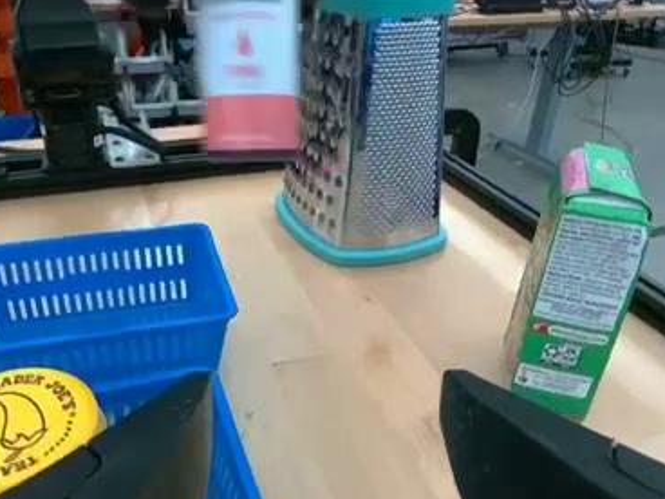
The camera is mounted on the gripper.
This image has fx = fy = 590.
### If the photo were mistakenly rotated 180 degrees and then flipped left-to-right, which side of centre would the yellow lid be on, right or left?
Left.

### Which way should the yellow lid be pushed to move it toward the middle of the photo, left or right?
Right.

